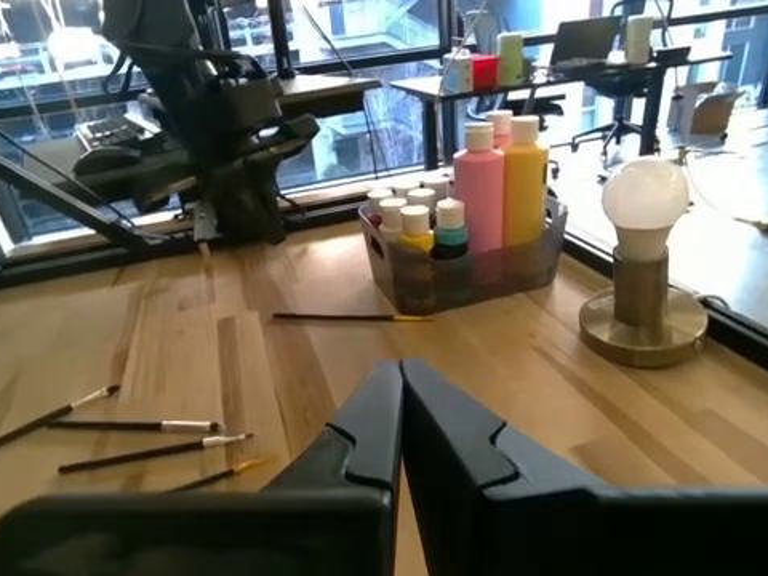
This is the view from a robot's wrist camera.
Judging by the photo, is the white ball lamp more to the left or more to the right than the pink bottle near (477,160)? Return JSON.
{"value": "right"}
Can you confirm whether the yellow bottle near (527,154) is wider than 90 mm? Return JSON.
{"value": false}
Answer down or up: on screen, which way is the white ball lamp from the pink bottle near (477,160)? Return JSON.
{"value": "down"}
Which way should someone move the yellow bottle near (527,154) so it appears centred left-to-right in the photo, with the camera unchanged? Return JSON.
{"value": "left"}
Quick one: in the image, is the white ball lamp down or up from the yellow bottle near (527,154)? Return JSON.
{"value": "down"}
